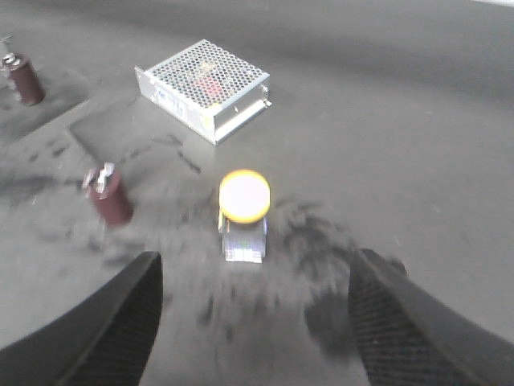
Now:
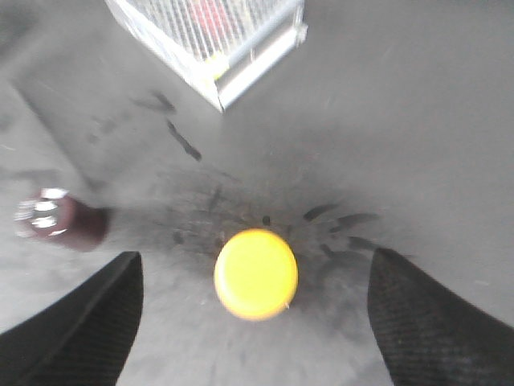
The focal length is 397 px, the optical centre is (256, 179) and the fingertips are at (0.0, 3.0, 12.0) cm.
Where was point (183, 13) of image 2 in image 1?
[192, 83]
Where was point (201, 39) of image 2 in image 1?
[204, 97]
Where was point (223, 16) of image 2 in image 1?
[218, 85]
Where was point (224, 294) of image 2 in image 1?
[224, 209]
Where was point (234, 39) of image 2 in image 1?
[226, 97]
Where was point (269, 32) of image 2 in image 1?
[248, 93]
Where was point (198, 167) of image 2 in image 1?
[199, 178]
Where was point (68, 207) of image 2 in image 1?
[115, 181]
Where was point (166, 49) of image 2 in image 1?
[179, 103]
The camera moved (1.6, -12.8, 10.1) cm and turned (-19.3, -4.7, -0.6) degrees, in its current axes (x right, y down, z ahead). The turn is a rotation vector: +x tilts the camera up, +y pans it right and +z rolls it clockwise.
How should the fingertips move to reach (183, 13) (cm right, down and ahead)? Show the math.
In image 1: (192, 83)
Lens distortion: small
Without the rotation = (192, 83) rotated by (19.3, 4.7, 0.6) degrees = (220, -76)
Shift in y = -76 - 13 = -89 px
Pixels from centre = -76 - 179 = -255 px
Depth = (focal length * move down - pixels from centre * move ahead) / shift = (397 * (-12.8) - (-255) * 10.1) / (-89) = (-5081.6 - (-2575.5)) / (-89) = -2506.1 / (-89) = 28.2 cm
Right of the camera = (x - centre x) * depth / focal length = (183 - 256) * 28.2 / 397 = -5.2 cm
Down from the camera = (y - centre y) * depth / focal length = (13 - 179) * 28.2 / 397 = -11.8 cm
From the fingertips = (right, down, depth) - fingertips = (-5.2, -11.8, 28.2) - (0.0, 3.0, 12.0) = (-5.2, -14.8, 16.2) cm
Between the fingers? no
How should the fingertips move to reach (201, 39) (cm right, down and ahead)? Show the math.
In image 1: (204, 97)
Lens distortion: small
Without the rotation = (204, 97) rotated by (19.3, 4.7, 0.6) degrees = (234, -58)
Shift in y = -58 - 39 = -97 px
Pixels from centre = -58 - 179 = -237 px
Depth = (focal length * move down - pixels from centre * move ahead) / shift = (397 * (-12.8) - (-237) * 10.1) / (-97) = (-5081.6 - (-2393.7)) / (-97) = -2687.9 / (-97) = 27.7 cm
Right of the camera = (x - centre x) * depth / focal length = (201 - 256) * 27.7 / 397 = -3.8 cm
Down from the camera = (y - centre y) * depth / focal length = (39 - 179) * 27.7 / 397 = -9.8 cm
From the fingertips = (right, down, depth) - fingertips = (-3.8, -9.8, 27.7) - (0.0, 3.0, 12.0) = (-3.8, -12.8, 15.7) cm
Between the fingers? no
